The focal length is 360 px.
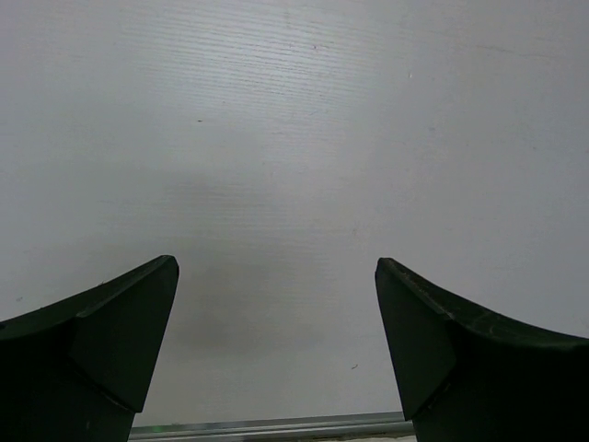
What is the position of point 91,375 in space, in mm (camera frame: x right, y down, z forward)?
(-48, 37, 87)

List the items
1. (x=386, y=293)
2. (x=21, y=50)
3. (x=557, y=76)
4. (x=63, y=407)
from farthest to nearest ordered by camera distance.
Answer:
1. (x=557, y=76)
2. (x=21, y=50)
3. (x=386, y=293)
4. (x=63, y=407)

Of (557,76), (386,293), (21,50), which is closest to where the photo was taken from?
(386,293)

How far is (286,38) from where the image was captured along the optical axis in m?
0.302

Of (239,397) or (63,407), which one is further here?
(239,397)

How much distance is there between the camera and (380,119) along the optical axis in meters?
0.329

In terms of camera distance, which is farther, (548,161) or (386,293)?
(548,161)

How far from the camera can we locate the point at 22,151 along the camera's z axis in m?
0.285

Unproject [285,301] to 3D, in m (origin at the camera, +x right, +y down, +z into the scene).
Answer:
(-0.002, 0.074, 0.349)

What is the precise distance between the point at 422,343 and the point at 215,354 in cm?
28.8

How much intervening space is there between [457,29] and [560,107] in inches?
5.35

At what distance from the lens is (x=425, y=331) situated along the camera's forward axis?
9.5 cm

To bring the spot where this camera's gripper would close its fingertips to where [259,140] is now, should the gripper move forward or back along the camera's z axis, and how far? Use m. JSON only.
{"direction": "forward", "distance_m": 0.165}

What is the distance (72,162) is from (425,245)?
1.084ft

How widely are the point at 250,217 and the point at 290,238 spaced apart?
0.136 feet

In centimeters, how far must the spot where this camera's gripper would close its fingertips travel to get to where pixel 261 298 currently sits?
20.4

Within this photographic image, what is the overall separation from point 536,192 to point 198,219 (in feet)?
1.124

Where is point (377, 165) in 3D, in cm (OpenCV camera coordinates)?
(8.4, -5.5, 33.7)

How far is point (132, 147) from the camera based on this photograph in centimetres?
29.9

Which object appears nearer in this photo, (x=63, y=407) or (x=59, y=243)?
(x=63, y=407)

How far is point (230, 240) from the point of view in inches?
12.92

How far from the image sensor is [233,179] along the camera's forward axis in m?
0.318

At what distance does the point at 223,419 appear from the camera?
0.365 meters

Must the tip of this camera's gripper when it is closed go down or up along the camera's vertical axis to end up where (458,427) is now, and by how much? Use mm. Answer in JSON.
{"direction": "down", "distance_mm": 29}

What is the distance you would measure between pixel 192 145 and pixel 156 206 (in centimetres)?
6.1

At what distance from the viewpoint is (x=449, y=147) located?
346 millimetres

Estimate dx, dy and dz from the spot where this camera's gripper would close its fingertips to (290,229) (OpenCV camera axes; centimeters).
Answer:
(0.8, -1.2, 18.6)
